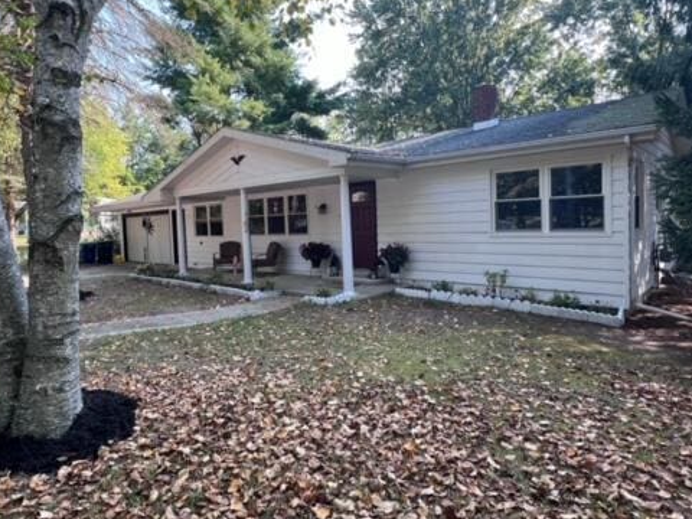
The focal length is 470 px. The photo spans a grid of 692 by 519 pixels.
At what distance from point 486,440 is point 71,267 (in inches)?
132

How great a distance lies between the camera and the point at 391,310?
28.4 feet

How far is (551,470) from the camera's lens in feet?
10.9

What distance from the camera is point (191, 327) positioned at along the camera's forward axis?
298 inches

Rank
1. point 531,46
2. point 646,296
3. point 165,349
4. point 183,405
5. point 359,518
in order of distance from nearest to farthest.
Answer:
point 359,518
point 183,405
point 165,349
point 646,296
point 531,46

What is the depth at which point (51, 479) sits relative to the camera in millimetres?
3020

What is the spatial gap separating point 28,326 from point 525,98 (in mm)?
27075

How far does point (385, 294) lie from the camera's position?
10089mm

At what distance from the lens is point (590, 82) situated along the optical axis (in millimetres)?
23976

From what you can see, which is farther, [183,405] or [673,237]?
[673,237]

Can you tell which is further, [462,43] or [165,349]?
[462,43]

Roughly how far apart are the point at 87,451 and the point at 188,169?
10.4 meters

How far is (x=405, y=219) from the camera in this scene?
10829 millimetres

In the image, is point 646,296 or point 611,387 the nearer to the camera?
point 611,387

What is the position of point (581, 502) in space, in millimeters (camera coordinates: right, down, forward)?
(1382, 1431, 2982)

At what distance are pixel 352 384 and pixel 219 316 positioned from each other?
13.8 feet

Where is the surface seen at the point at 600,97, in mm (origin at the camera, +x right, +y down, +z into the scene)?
(12648, -8160, 24525)

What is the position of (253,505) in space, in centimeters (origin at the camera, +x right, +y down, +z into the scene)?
(-57, 147, 287)

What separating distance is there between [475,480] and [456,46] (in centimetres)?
2619

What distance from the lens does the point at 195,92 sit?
18.7 metres

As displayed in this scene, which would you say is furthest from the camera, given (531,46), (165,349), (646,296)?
(531,46)

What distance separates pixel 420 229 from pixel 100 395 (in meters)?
7.71

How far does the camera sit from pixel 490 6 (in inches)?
995
